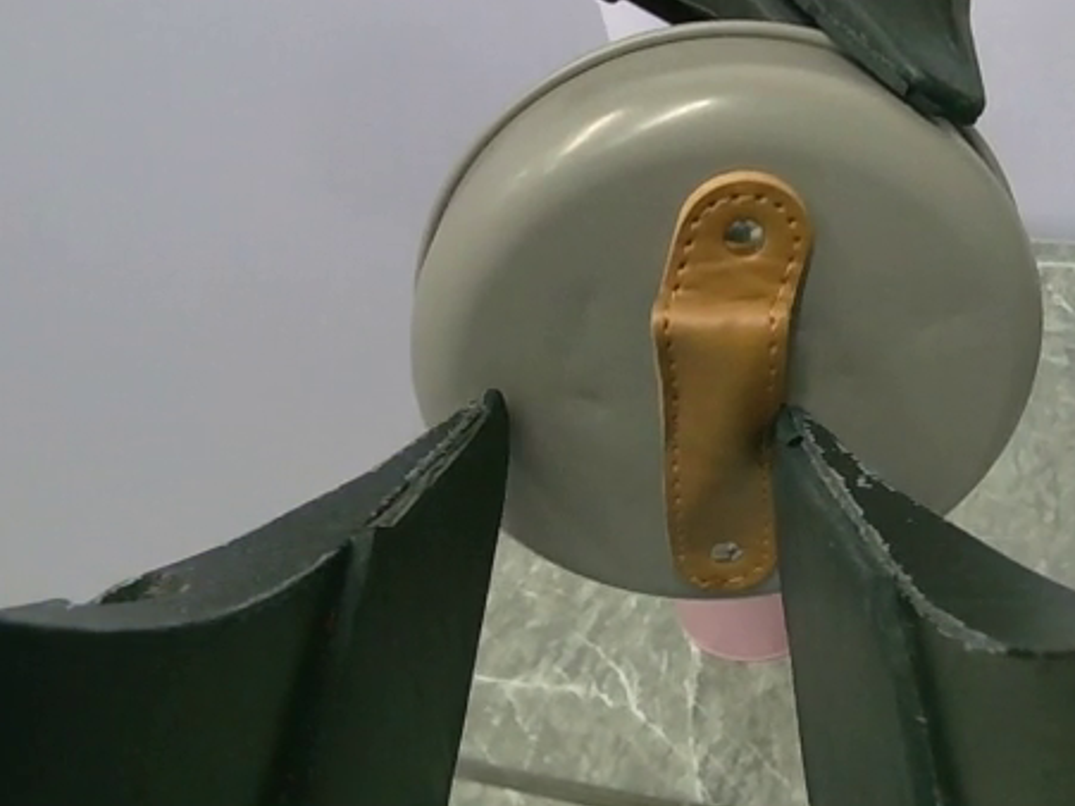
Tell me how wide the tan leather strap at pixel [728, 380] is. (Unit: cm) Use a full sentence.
The true width of the tan leather strap at pixel [728, 380] is 1.9 cm.
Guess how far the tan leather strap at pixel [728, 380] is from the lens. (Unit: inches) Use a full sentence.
Seen from the camera, the tan leather strap at pixel [728, 380] lies at a depth of 5.4 in.
